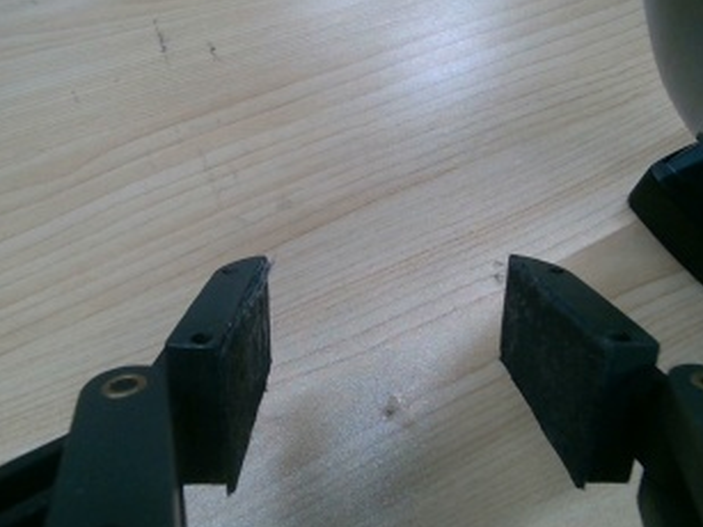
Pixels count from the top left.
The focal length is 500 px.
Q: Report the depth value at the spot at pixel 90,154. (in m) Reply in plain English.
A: The depth at the spot at pixel 90,154 is 0.194 m.
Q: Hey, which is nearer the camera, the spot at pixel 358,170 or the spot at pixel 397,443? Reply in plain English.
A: When the spot at pixel 358,170 and the spot at pixel 397,443 are compared by distance to the camera, the closer is the spot at pixel 397,443.
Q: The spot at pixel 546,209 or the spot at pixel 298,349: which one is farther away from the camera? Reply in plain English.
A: Measured from the camera, the farther of the spot at pixel 546,209 and the spot at pixel 298,349 is the spot at pixel 546,209.
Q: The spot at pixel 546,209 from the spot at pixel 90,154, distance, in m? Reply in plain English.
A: The distance from the spot at pixel 546,209 to the spot at pixel 90,154 is 0.174 m.
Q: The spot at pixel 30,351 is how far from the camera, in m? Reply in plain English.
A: The depth at the spot at pixel 30,351 is 0.150 m.
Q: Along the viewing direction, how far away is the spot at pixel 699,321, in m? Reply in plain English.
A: In camera coordinates, the spot at pixel 699,321 has a depth of 0.147 m.
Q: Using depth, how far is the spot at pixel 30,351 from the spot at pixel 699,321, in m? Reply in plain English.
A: The direct distance between the spot at pixel 30,351 and the spot at pixel 699,321 works out to 0.201 m.
